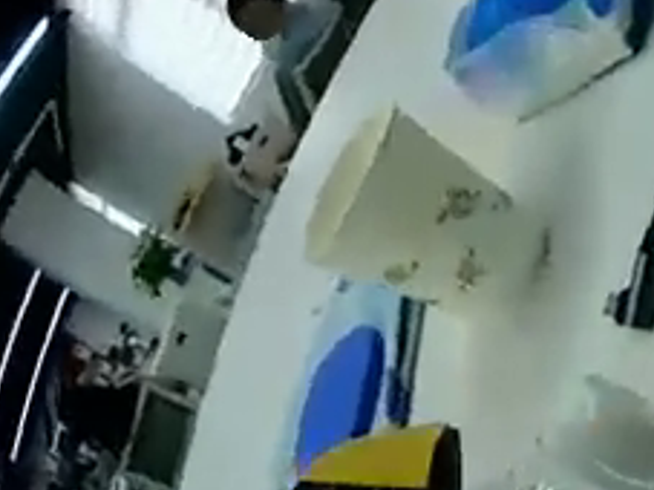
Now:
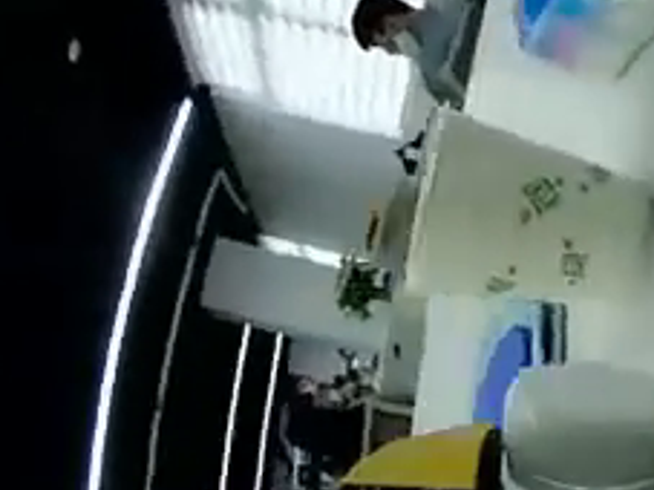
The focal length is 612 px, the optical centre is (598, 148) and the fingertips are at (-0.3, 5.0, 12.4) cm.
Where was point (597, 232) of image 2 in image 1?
[496, 247]
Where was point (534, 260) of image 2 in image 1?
[436, 261]
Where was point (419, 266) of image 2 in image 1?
[300, 246]
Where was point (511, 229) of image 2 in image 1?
[423, 228]
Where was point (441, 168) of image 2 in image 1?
[379, 156]
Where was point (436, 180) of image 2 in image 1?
[372, 166]
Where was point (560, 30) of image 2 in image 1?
[485, 65]
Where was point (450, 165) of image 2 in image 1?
[387, 155]
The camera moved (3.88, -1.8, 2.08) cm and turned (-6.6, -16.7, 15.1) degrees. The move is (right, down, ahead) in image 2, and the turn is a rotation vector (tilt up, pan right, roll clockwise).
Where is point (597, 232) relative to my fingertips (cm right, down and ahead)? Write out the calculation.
Same point in image 1: (496, 247)
Lens distortion: small
Corrected for the turn = (496, 247) rotated by (6.6, 16.7, -15.1) degrees = (694, 175)
Parallax in x = 694 − 597 = 97 px
Pixels from centre = 694 − 598 = 96 px
Depth = (focal length × move right − pixels from centre × move ahead) ÷ parallax = (612 × 3.88 − 96 × 2.08) ÷ 97 = (2374.56 − 199.68) ÷ 97 = 2174.88 ÷ 97 = 22.4 cm
Right of the camera = (x − centre x) × depth ÷ focal length = (597 − 598) × 22.4 ÷ 612 = 0.0 cm
Down from the camera = (y − centre y) × depth ÷ focal length = (232 − 148) × 22.4 ÷ 612 = 3.1 cm
From the fingertips = (right, down, depth) − fingertips = (0.0, 3.1, 22.4) − (-0.3, 5.0, 12.4) = (0.3, -1.9, 10.0) cm
Is that point where the fingertips would close? no
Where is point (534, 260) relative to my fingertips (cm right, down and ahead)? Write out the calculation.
Same point in image 1: (436, 261)
Lens distortion: small
Corrected for the turn = (436, 261) rotated by (6.6, 16.7, -15.1) degrees = (642, 201)
Parallax in x = 642 − 534 = 108 px
Pixels from centre = 642 − 598 = 44 px
Depth = (focal length × move right − pixels from centre × move ahead) ÷ parallax = (612 × 3.88 − 44 × 2.08) ÷ 108 = (2374.56 − 91.52) ÷ 108 = 2283.04 ÷ 108 = 21.1 cm
Right of the camera = (x − centre x) × depth ÷ focal length = (534 − 598) × 21.1 ÷ 612 = -2.2 cm
Down from the camera = (y − centre y) × depth ÷ focal length = (260 − 148) × 21.1 ÷ 612 = 3.9 cm
From the fingertips = (right, down, depth) − fingertips = (-2.2, 3.9, 21.1) − (-0.3, 5.0, 12.4) = (-1.9, -1.1, 8.7) cm
Is that point where the fingertips would close? no
